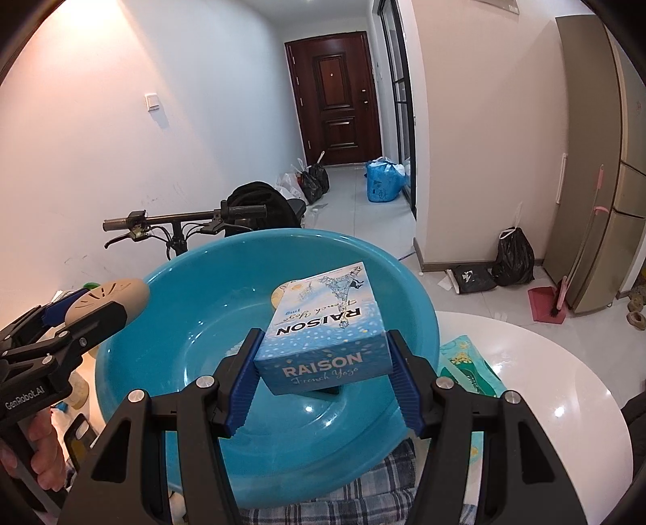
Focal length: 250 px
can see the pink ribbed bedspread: No.
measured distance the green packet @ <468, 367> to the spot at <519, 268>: 135.2 cm.
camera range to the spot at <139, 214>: 51.4 cm.
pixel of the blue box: <327, 327>
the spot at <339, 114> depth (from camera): 315.4 cm.
